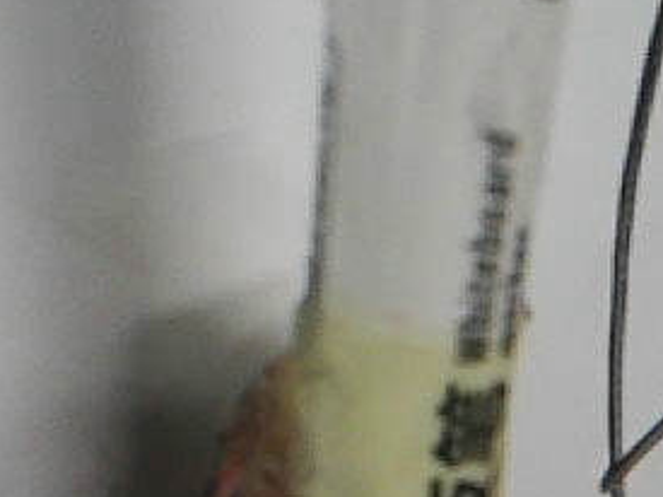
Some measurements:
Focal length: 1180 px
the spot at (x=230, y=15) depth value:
4.1 inches.
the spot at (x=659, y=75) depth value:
5.6 inches.
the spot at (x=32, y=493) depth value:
4.0 inches.
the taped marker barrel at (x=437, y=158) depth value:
2.9 inches.
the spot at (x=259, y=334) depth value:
4.5 inches.
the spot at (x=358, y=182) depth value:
3.0 inches.
